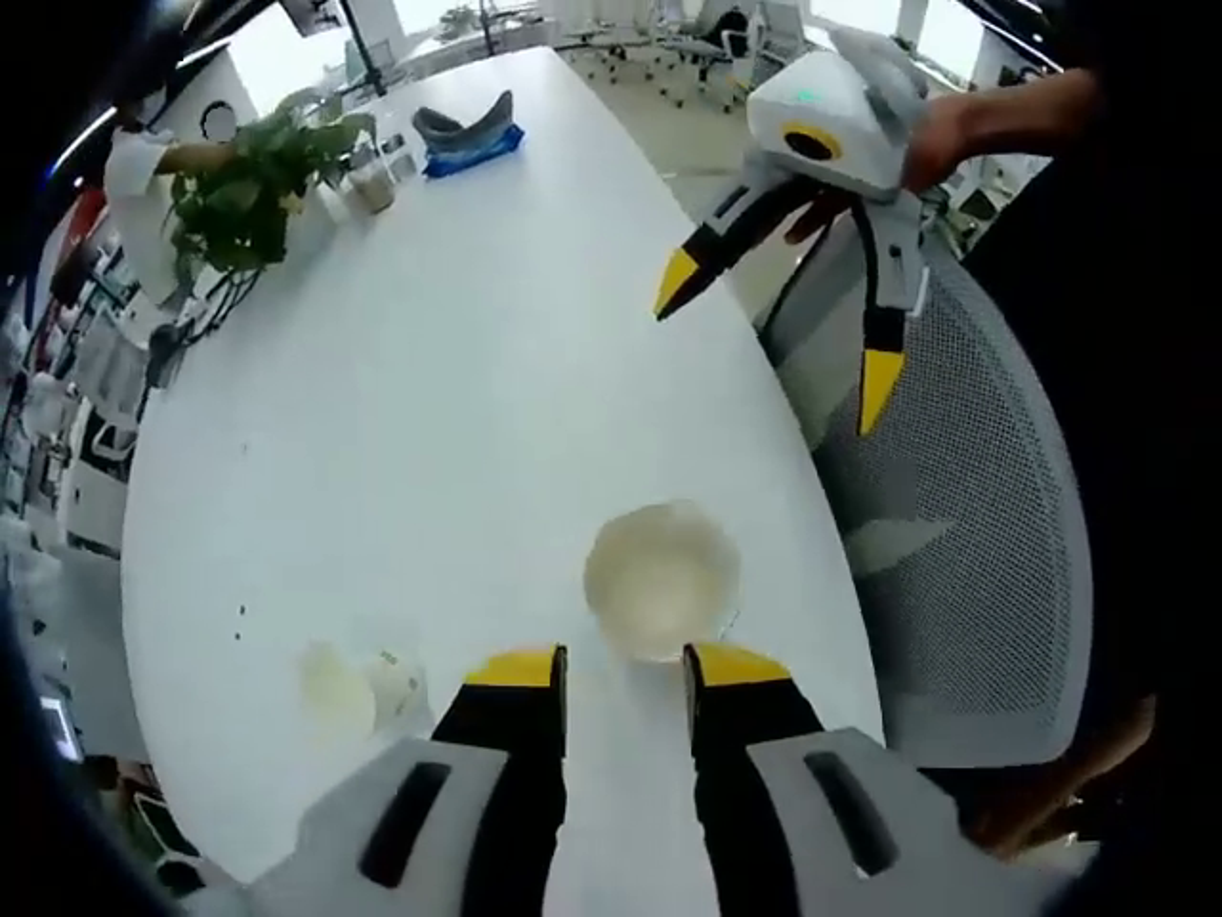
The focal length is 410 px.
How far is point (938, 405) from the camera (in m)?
0.216
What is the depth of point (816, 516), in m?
0.293
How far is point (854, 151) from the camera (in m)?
0.132
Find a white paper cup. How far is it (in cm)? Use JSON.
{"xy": [663, 562], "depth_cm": 18.9}
